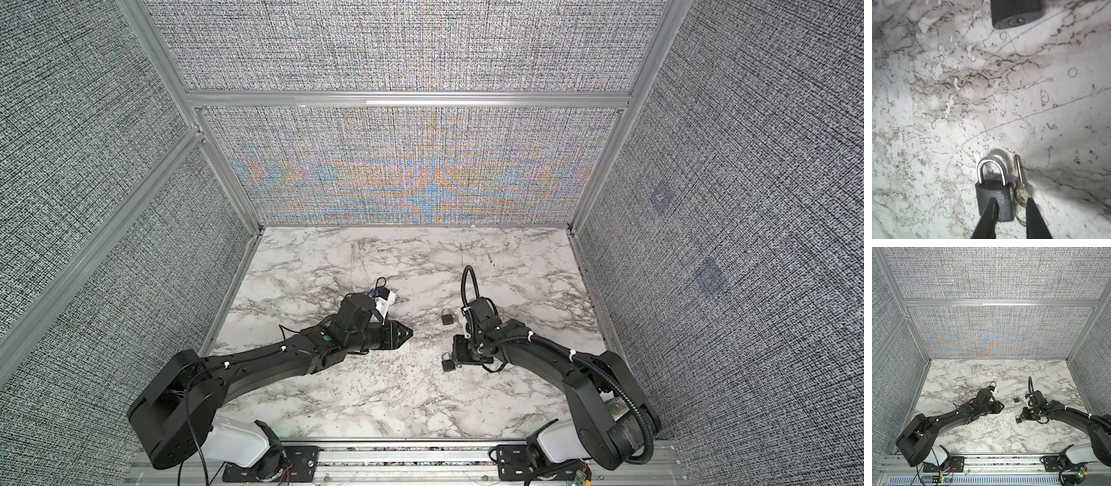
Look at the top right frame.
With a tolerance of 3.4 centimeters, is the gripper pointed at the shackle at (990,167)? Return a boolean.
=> True
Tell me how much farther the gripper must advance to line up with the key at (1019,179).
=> About 2.3 centimeters along the axis.
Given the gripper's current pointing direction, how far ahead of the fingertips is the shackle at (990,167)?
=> 3.6 centimeters or so.
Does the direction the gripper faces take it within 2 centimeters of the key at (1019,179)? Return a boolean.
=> True
